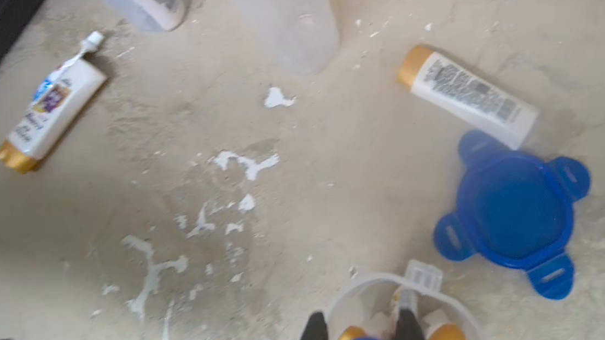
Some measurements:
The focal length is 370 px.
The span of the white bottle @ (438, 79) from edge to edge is 4 cm.
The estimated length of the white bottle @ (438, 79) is 12 cm.
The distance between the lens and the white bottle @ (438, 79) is 32 cm.
